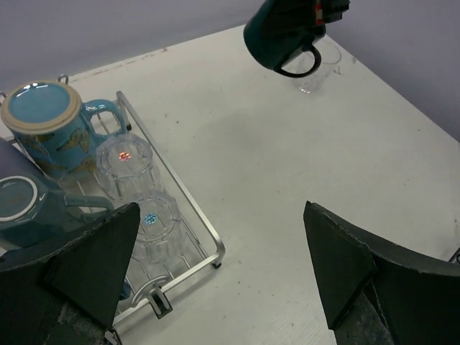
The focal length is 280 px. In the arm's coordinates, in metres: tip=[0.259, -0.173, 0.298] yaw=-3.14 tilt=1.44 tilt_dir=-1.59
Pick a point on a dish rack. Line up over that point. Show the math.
Dish rack: at (151, 282)
Going straight down, the gripper lands at: (196, 308)
Error right in the picture ≈ -0.051 m
Error up in the picture ≈ 0.006 m
Picture right, in the arm's axes = (cos(yaw), sin(yaw)) = (cos(-3.14), sin(-3.14)) = (-1.000, -0.002)
Picture up, in the arm's axes = (-sin(yaw), cos(yaw)) = (0.002, -1.000)
Move = error right × picture right + error up × picture up = -0.051 × (-1.000, -0.002) + 0.006 × (0.002, -1.000) = (0.051, -0.006) m
Target = tip + move = (0.259, -0.173) + (0.051, -0.006) = (0.310, -0.179) m
Distance to move = √(0.051² + (-0.006)²) = 0.051 m
Lined up already (within 0.02 m)? 0.051 ≥ 0.02, so no
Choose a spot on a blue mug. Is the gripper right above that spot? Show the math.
Blue mug: at (47, 116)
Going straight down, the gripper lands at: (196, 308)
Error right in the picture ≈ -0.186 m
Error up in the picture ≈ 0.166 m
Picture right, in the arm's axes = (cos(yaw), sin(yaw)) = (cos(-3.14), sin(-3.14)) = (-1.000, -0.002)
Picture up, in the arm's axes = (-sin(yaw), cos(yaw)) = (0.002, -1.000)
Move = error right × picture right + error up × picture up = -0.186 × (-1.000, -0.002) + 0.166 × (0.002, -1.000) = (0.186, -0.166) m
Target = tip + move = (0.259, -0.173) + (0.186, -0.166) = (0.445, -0.339) m
Distance to move = √(0.186² + (-0.166)²) = 0.249 m
Lined up (within 0.02 m)? 0.249 ≥ 0.02, so no
